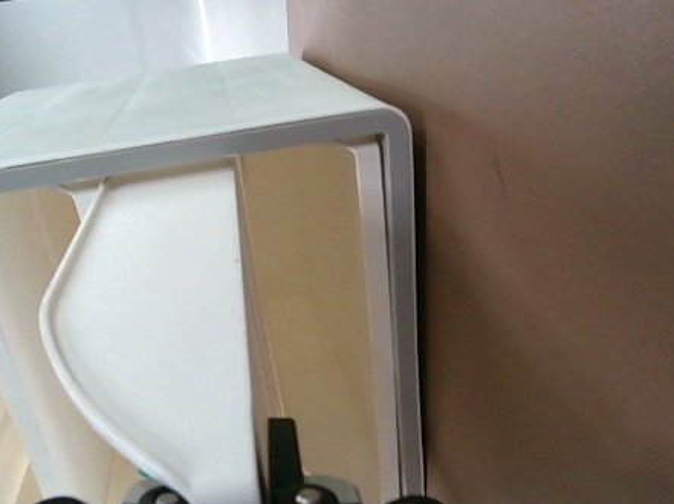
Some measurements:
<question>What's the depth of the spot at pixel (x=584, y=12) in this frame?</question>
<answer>15.3cm</answer>
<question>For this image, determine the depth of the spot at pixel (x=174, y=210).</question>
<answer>23.4cm</answer>
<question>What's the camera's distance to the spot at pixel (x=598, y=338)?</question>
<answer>16.9cm</answer>
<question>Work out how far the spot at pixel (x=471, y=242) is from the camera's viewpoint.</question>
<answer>24.6cm</answer>
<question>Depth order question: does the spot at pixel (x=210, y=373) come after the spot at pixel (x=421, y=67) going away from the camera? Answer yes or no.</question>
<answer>no</answer>
